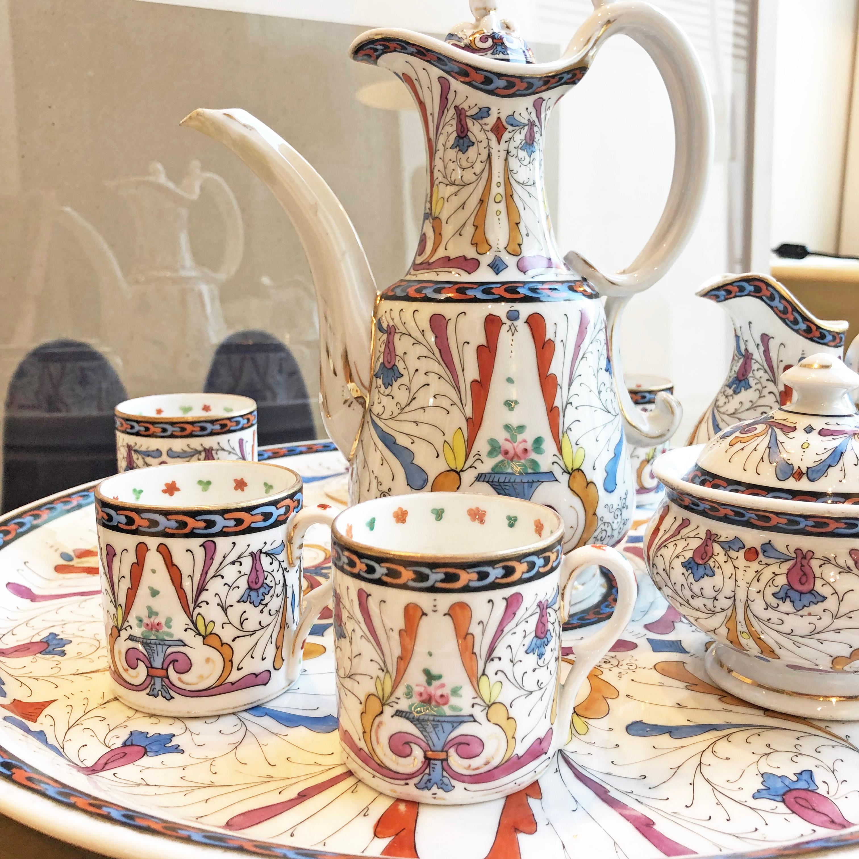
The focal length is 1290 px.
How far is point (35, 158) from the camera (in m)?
0.542
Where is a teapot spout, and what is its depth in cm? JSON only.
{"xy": [323, 258], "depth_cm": 38.3}
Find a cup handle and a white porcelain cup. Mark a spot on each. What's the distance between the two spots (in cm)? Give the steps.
Cup handle: at (604, 635), depth: about 32.0 cm
White porcelain cup: at (458, 642), depth: about 29.9 cm
Gap across the image: about 3.7 cm
Depth gap = 32.0 - 29.9 = 2.1 cm
Straight-line distance = sqrt(gap across the image^2 + depth gap^2) = sqrt(3.7^2 + 2.1^2) = 4.3 cm
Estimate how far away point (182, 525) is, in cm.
32.7
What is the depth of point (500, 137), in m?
0.362
